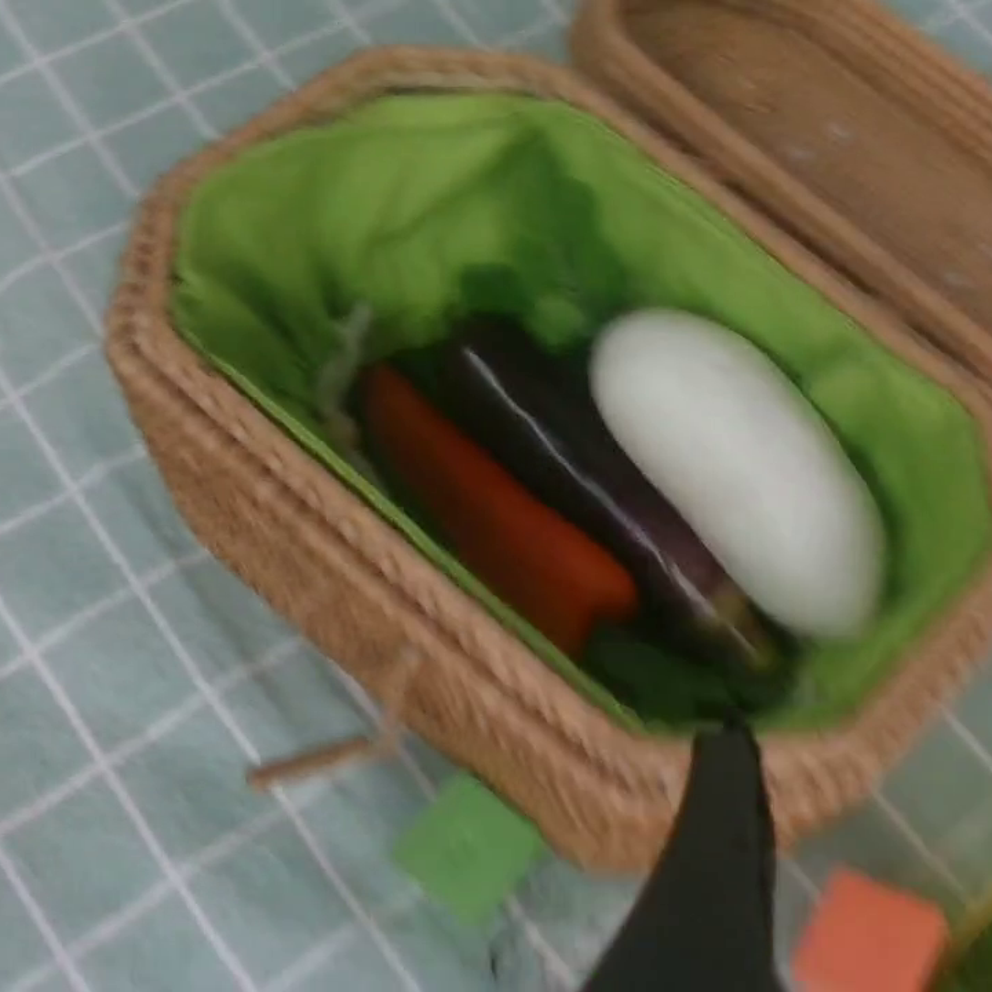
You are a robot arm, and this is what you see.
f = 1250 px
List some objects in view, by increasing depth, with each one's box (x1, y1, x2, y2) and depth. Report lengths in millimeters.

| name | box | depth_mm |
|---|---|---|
| green block | [394, 776, 544, 929] | 368 |
| white vegetable | [591, 310, 885, 638] | 382 |
| orange carrot | [361, 365, 638, 654] | 392 |
| purple eggplant | [412, 317, 784, 675] | 416 |

